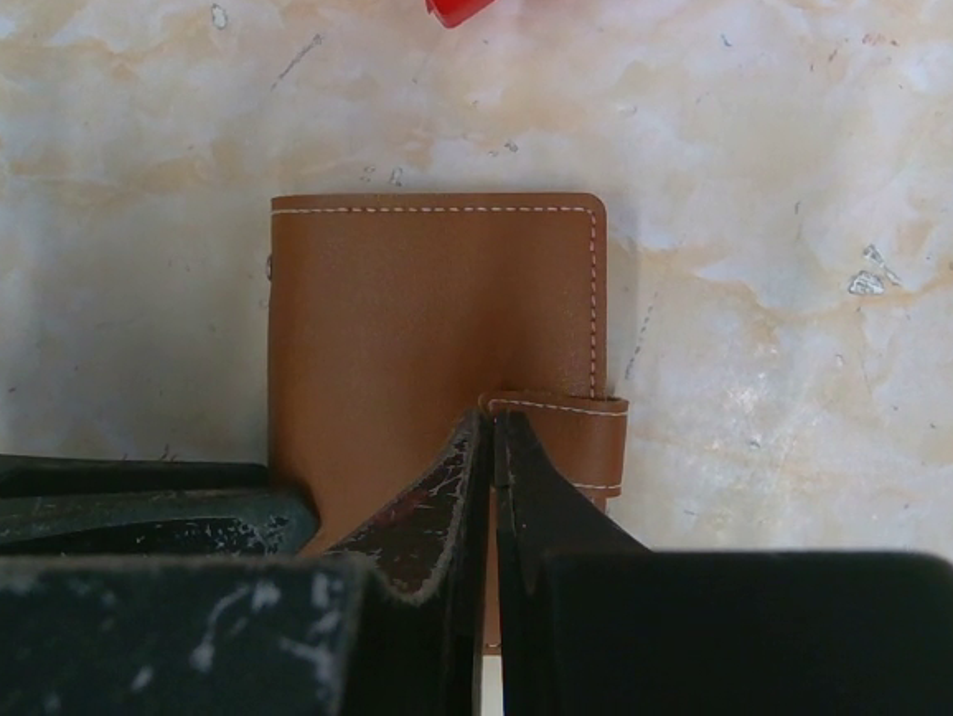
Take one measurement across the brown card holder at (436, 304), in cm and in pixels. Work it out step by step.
Physical span: about 7.9 cm
Edge pixels: (269, 374), (603, 371)
Span in pixels = sqrt((603 - 269)^2 + (374 - 371)^2) = 334 px
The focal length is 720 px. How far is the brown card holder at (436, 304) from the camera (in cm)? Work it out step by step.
Depth = focal length * physical span / span in pixels = 720 * 7.9 / 334 = 17.0 cm
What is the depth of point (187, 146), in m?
0.17
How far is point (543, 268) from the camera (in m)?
0.16
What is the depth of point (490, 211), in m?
0.16
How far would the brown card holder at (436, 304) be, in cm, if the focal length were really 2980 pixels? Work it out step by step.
Depth = focal length * physical span / span in pixels = 2980 * 7.9 / 334 = 70.5 cm
